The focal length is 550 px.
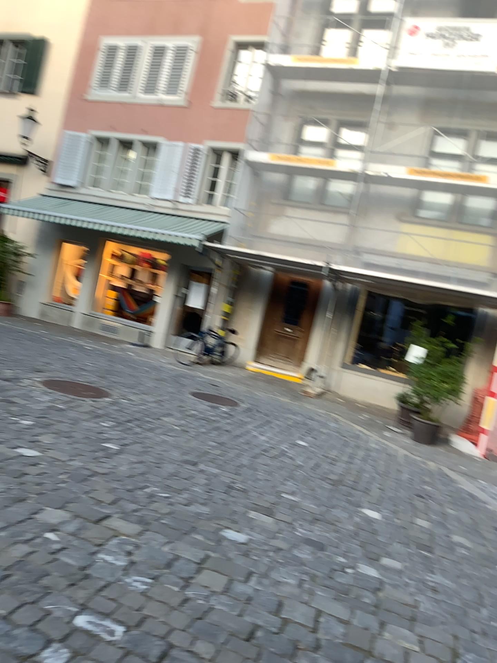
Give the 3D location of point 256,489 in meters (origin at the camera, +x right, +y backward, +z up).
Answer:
(0.07, -4.19, -1.26)

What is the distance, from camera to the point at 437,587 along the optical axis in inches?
125

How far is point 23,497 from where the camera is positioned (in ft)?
9.75

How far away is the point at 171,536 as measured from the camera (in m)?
2.96

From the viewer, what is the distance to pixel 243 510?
366 cm

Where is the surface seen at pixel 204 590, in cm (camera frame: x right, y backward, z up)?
(-20, -248, -120)

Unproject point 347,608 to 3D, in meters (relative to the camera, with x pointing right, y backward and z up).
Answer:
(0.48, -2.66, -1.38)

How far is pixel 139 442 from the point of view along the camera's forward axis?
4637 millimetres

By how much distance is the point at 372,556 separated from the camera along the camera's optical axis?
3.39 meters

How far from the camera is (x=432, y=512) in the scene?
4.76m

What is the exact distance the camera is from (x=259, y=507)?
12.4ft

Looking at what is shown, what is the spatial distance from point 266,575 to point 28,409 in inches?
113

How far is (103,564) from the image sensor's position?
249 centimetres

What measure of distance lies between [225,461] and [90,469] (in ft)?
4.64
